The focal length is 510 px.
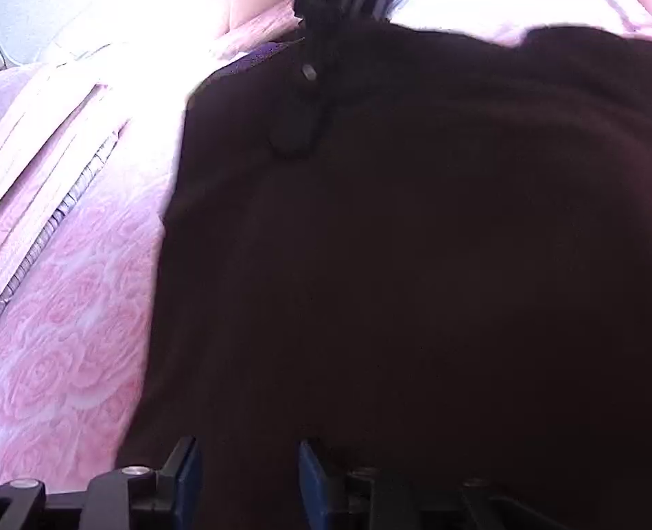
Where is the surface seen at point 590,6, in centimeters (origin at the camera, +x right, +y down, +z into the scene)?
(24.2, -23.6, 37.0)

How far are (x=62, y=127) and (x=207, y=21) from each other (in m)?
0.456

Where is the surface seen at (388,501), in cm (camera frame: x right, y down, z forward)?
(1.2, 4.2, 8.5)

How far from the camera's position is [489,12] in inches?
18.03

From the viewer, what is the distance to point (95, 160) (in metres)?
0.848

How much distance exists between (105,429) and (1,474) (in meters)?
0.165

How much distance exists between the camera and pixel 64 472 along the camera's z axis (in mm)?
347

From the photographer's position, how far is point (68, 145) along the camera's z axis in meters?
0.788

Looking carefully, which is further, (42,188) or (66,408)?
(42,188)

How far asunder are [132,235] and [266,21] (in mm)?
584

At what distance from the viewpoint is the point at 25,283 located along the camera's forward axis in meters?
0.694

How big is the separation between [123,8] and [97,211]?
704 millimetres

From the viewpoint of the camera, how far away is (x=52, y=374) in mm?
466

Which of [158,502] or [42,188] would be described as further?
[42,188]

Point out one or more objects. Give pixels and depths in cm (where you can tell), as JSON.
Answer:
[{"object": "pink bed cover", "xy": [41, 366], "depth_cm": 49.3}, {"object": "dark brown garment", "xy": [467, 297]}]

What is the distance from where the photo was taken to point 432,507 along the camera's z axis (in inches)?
3.37

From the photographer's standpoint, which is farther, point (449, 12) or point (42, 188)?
point (42, 188)

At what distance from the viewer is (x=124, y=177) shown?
751 mm
